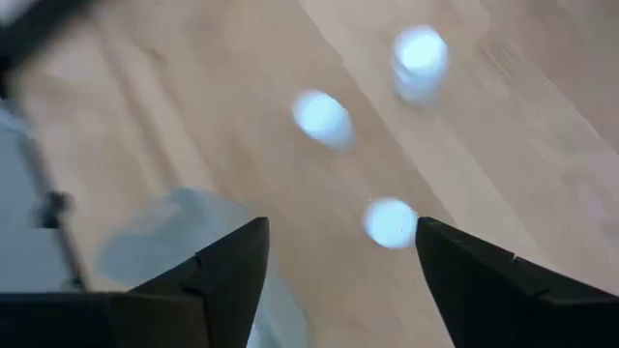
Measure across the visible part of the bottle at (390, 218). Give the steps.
Physical size: about 4.0 cm
Opposite edges: (386, 248), (393, 198)
Size in pixels = sqrt((393 - 386)^2 + (248 - 198)^2) = 50 px
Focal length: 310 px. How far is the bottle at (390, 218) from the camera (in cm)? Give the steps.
Depth = focal length * physical size / size in pixels = 310 * 4.0 / 50 = 24.8 cm
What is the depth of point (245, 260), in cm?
7.9
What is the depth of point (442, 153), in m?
0.304
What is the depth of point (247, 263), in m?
0.081
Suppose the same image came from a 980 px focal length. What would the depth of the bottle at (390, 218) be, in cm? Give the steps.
Depth = focal length * physical size / size in pixels = 980 * 4.0 / 50 = 78.4 cm
